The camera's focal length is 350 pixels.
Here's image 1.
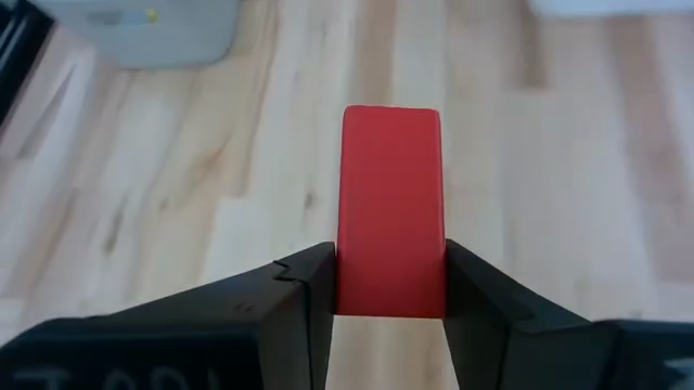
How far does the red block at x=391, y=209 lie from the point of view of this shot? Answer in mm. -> 104 millimetres
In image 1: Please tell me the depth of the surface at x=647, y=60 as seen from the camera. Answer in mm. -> 290 millimetres
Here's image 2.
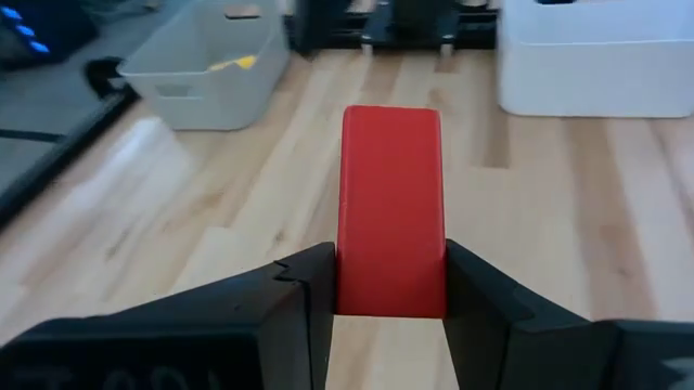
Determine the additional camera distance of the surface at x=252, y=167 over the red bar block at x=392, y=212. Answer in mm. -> 269 millimetres
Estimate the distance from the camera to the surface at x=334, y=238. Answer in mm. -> 300 millimetres
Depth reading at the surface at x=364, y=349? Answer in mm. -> 239 millimetres
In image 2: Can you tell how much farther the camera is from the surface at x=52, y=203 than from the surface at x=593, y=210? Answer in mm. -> 96 millimetres
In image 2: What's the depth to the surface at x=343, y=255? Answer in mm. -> 100 millimetres
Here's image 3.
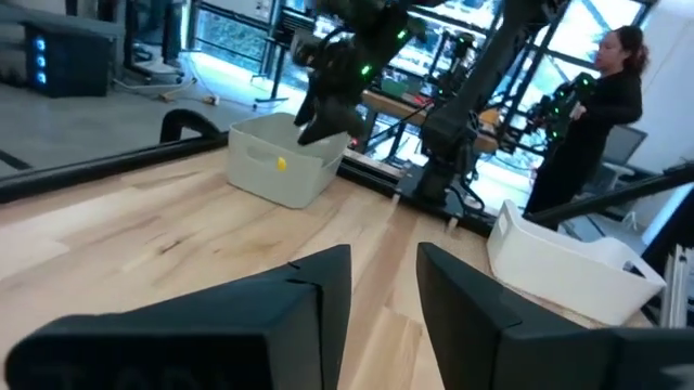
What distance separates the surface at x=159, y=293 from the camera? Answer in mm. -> 289 millimetres
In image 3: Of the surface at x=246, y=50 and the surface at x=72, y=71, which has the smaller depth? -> The surface at x=72, y=71
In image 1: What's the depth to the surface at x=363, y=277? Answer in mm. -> 98 millimetres
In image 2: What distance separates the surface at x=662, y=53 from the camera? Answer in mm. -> 288 millimetres
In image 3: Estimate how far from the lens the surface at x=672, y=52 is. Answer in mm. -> 3254 millimetres
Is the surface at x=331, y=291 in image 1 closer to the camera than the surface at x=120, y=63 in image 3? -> Yep
